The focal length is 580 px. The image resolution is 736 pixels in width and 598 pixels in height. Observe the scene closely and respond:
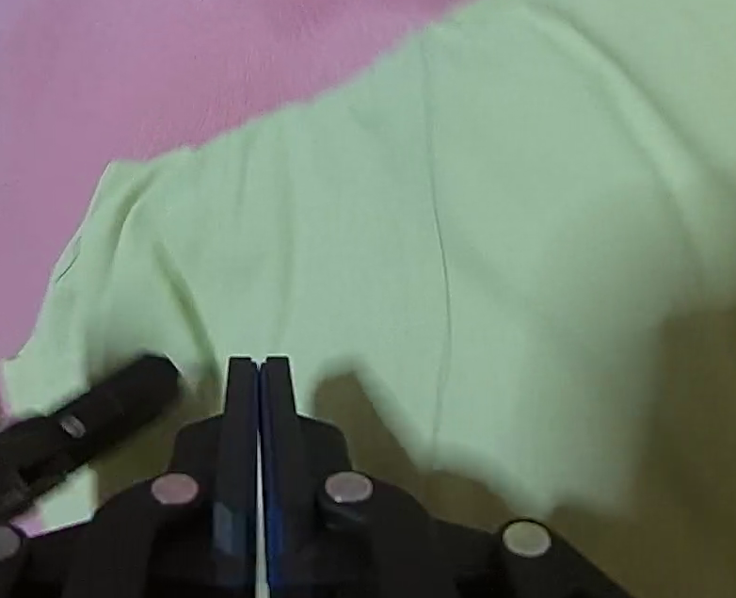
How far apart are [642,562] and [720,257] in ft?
0.198

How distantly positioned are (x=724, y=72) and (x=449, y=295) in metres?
0.080

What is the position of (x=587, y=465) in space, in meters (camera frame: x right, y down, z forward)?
(0.046, 0.035, 0.110)

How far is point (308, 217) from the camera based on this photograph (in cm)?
16.6

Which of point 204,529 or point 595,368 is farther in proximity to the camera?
point 595,368

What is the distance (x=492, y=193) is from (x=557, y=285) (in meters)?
0.027

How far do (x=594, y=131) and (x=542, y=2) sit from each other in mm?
33

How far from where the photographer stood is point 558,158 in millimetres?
120

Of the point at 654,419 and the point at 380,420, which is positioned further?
the point at 380,420

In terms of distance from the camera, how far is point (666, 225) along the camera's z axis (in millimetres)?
103

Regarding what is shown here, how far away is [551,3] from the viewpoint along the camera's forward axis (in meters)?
0.116

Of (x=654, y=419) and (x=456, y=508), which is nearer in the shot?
(x=654, y=419)

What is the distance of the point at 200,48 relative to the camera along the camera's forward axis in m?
0.224

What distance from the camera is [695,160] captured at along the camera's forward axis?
100 mm

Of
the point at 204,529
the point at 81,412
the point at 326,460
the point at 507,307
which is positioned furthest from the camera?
the point at 81,412

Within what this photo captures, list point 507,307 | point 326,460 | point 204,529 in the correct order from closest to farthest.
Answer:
point 204,529 → point 326,460 → point 507,307

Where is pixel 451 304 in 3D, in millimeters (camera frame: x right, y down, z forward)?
(20, 2, 135)

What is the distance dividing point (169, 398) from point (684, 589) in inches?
6.41

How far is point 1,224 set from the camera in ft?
1.445

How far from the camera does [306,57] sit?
6.97 inches

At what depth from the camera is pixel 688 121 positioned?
100mm

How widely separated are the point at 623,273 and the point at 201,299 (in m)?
0.140

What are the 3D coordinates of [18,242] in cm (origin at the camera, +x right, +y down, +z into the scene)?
(-27.4, -3.9, 39.4)
